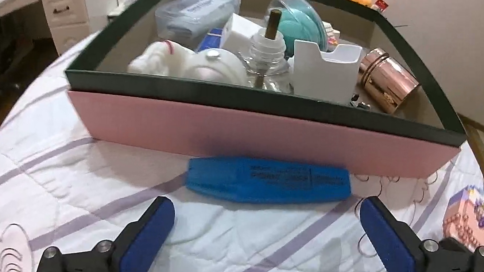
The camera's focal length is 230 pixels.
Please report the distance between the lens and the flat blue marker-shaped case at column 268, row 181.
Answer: In camera coordinates, the flat blue marker-shaped case at column 268, row 181 has a depth of 122 mm.
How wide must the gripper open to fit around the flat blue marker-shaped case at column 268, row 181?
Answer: The real width of the flat blue marker-shaped case at column 268, row 181 is roughly 25 mm.
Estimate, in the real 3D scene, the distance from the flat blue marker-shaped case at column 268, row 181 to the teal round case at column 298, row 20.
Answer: Between the flat blue marker-shaped case at column 268, row 181 and the teal round case at column 298, row 20, the distance is 148 mm.
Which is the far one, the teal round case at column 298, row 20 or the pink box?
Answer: Looking at the teal round case at column 298, row 20 and the pink box, the one further back is the teal round case.
